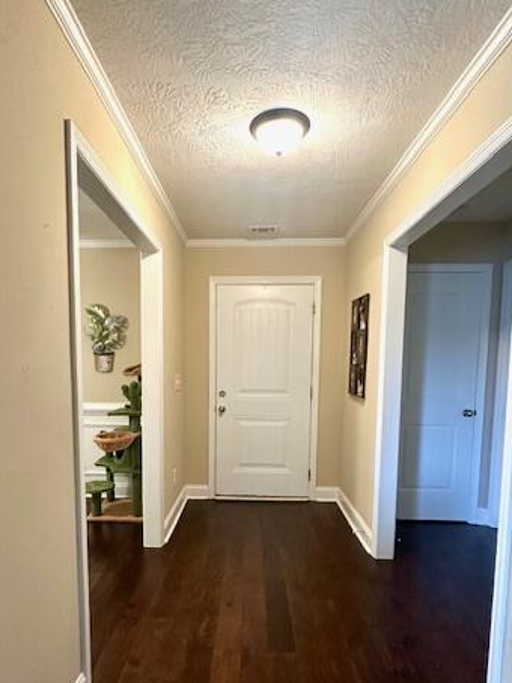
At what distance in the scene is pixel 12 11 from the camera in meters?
1.16

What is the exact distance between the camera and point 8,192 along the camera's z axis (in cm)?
109

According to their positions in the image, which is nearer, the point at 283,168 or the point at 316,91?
the point at 316,91

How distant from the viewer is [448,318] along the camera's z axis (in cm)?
332

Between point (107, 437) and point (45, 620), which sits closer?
point (45, 620)

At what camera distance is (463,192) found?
1.89 meters

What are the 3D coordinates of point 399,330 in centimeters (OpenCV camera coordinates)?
(89, -5, 267)

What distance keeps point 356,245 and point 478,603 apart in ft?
8.56

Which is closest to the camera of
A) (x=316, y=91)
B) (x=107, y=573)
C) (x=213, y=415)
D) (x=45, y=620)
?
(x=45, y=620)

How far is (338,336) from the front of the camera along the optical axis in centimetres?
380

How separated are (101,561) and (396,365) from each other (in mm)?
2265

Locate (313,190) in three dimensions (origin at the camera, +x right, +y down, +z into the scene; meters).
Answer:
(0.36, -0.93, 2.83)

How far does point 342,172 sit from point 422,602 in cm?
245

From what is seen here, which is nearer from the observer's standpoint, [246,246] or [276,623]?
[276,623]

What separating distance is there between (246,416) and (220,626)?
2024 millimetres

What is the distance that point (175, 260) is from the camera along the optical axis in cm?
337

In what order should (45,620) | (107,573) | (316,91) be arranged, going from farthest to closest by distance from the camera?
(107,573) → (316,91) → (45,620)

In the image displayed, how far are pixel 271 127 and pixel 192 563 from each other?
2.44m

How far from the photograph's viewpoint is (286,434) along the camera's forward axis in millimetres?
3755

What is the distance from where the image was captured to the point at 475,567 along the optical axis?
2540mm

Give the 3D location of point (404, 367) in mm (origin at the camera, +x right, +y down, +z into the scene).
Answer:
(1155, 221, 3325)

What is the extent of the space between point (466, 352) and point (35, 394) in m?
3.11

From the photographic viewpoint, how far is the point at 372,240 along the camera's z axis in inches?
121
